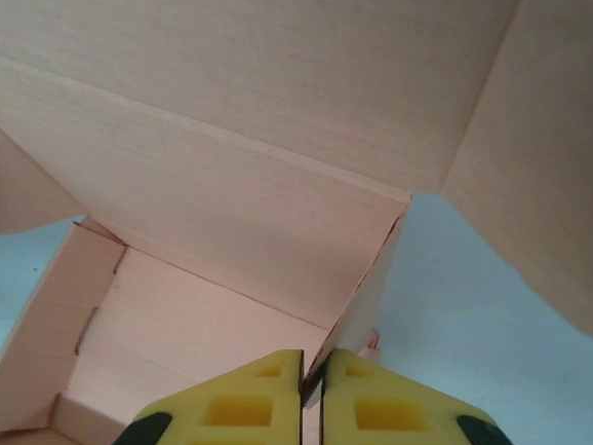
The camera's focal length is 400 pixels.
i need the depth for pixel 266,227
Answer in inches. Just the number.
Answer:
4.5
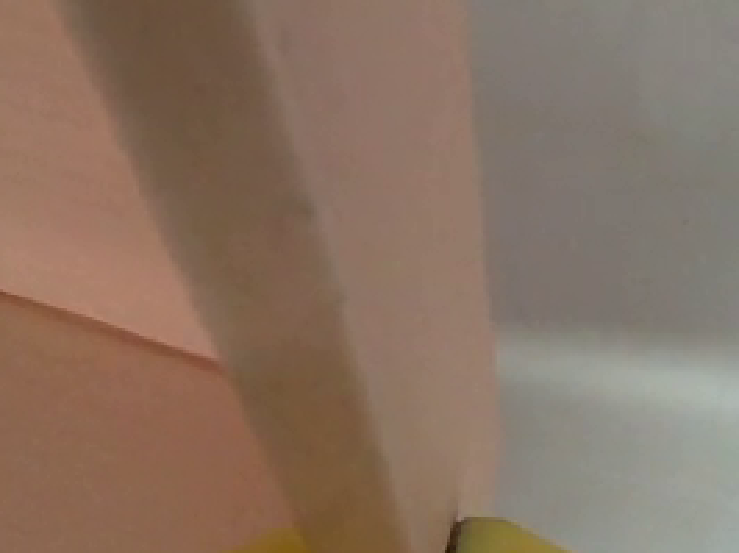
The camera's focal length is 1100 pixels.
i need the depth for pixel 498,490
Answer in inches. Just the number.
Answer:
6.6
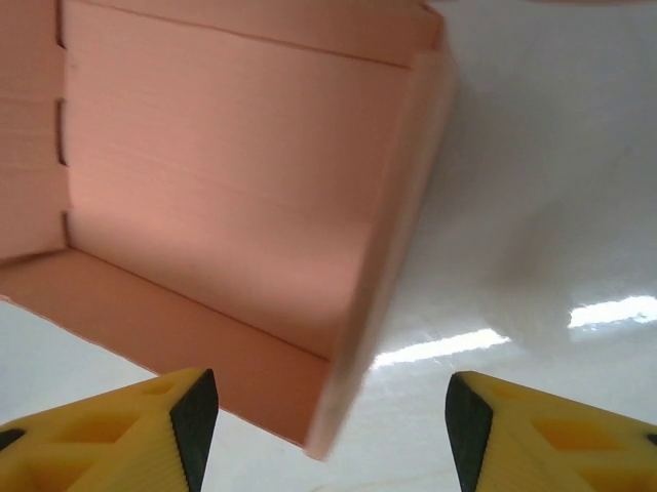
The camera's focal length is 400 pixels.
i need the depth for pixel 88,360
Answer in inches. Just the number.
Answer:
7.7
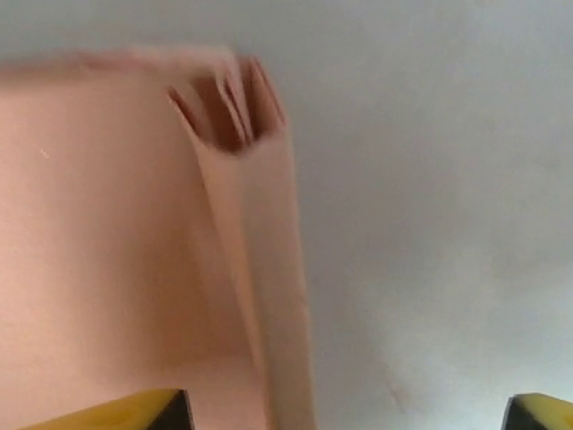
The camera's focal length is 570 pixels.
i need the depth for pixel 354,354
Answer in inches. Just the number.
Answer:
4.4
